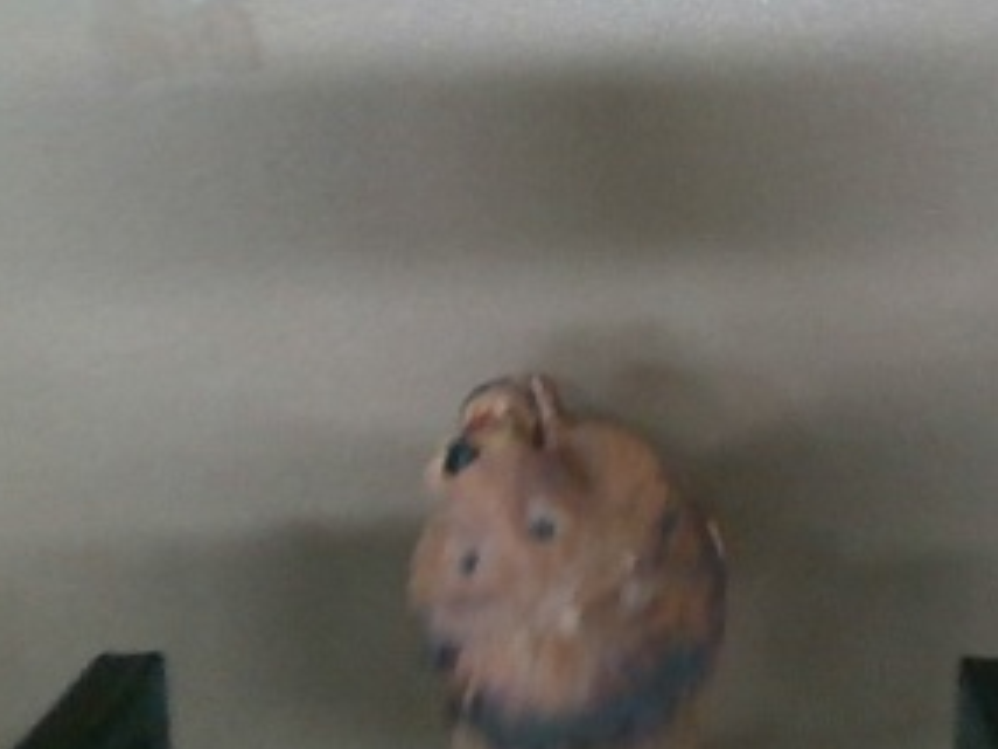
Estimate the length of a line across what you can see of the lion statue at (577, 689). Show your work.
Actual size ≈ 2.7 cm
Edge pixels: (446, 689), (705, 689)
Size in the image = 705 − 446 = 259 px
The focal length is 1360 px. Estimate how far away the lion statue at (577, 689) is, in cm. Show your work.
Distance = focal length × actual size ÷ size in the image = 1360 × 2.7 ÷ 259 = 14.2 cm
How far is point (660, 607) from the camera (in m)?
0.138
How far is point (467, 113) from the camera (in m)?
0.195
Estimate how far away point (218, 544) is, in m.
0.205
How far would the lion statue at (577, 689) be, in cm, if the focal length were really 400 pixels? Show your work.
Distance = focal length × actual size ÷ size in the image = 400 × 2.7 ÷ 259 = 4.2 cm
